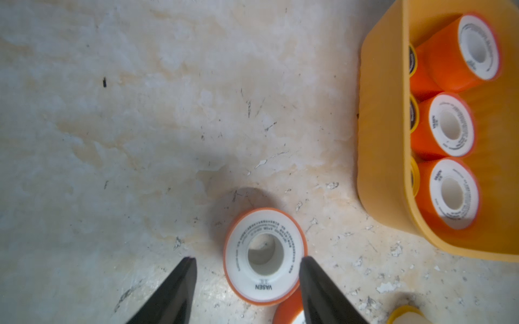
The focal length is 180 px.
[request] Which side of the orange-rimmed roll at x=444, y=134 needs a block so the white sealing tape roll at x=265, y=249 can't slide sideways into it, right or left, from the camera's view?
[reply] Left
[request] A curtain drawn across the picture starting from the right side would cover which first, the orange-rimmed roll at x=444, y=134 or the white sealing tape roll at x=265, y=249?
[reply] The orange-rimmed roll
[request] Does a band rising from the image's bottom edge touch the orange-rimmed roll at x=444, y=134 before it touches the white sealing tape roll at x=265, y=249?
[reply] No
